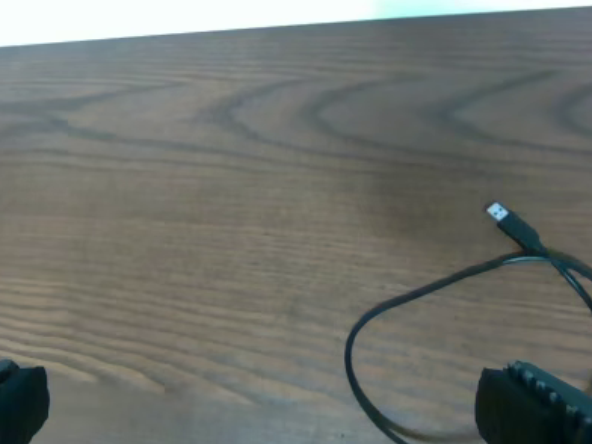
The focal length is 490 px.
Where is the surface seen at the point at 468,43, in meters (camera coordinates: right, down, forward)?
(0.151, -0.157, 0.438)

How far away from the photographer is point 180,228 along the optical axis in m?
0.428

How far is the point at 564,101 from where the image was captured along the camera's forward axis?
1.324ft

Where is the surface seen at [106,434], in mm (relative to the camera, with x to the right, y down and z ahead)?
(-151, 168, 379)

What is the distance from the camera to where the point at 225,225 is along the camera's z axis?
0.421 metres

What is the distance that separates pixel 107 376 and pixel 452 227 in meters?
0.301

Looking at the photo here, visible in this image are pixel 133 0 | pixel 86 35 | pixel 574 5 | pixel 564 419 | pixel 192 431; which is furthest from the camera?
pixel 86 35

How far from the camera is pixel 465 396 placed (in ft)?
1.132

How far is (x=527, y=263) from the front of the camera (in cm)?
36.7

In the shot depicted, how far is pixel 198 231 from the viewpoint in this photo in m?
0.423

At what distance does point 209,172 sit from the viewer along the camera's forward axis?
441mm

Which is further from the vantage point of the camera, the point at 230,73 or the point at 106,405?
the point at 230,73

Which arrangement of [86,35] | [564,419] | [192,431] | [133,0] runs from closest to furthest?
1. [564,419]
2. [192,431]
3. [133,0]
4. [86,35]

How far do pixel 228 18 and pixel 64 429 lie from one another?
40.3cm

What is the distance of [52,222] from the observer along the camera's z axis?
45.5 cm

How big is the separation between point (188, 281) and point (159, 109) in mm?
180

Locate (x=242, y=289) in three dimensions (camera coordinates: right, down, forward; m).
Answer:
(-0.044, 0.055, 0.399)

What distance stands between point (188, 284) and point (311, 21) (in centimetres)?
27.7

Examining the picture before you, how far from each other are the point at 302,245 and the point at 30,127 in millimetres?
325

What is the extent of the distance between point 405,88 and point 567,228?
172mm

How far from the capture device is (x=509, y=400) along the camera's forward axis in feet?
0.286

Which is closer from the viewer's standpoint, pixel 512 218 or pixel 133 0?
pixel 512 218

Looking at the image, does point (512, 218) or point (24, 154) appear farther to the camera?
point (24, 154)
